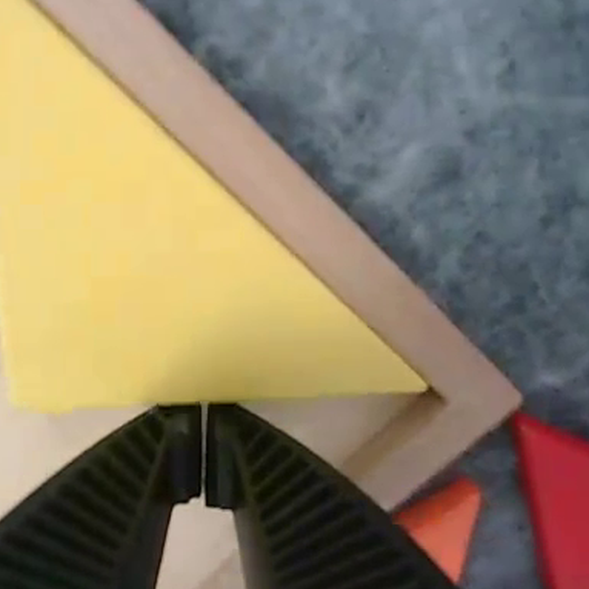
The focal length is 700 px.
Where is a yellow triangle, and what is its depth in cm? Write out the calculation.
Location: (143, 288)
Edge pixels: (4, 351), (191, 158)
Apparent size = √((191 - 4)² + (351 - 158)²) = 269 px
Real size ≈ 4.6 cm
Depth = focal length · real size / apparent size = 700 · 4.6 / 269 = 12.0 cm
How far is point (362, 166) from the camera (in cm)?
12.0
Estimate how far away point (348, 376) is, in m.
0.127
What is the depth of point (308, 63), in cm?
11.5
